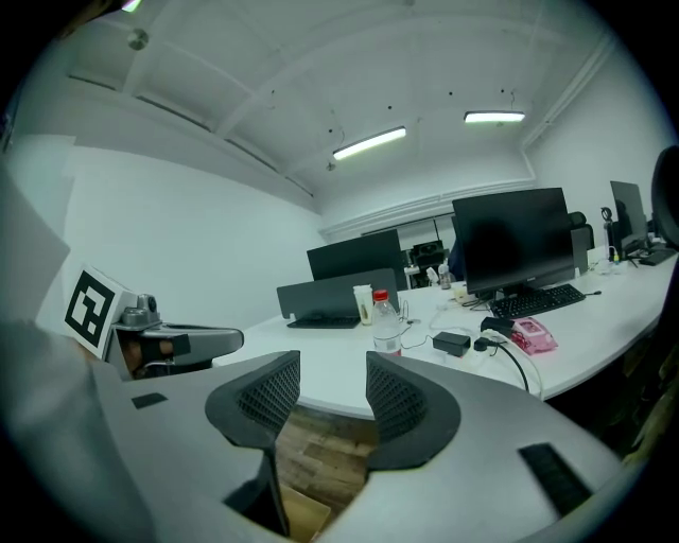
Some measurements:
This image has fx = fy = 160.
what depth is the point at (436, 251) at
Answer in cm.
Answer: Close to 261 centimeters.
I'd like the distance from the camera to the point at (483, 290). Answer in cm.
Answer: I'd say 50 centimeters.
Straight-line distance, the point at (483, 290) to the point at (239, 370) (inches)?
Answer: I'd say 30 inches.
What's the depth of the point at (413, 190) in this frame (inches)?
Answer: Around 117 inches.
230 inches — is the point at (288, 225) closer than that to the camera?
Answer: yes
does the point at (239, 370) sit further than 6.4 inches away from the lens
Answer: no
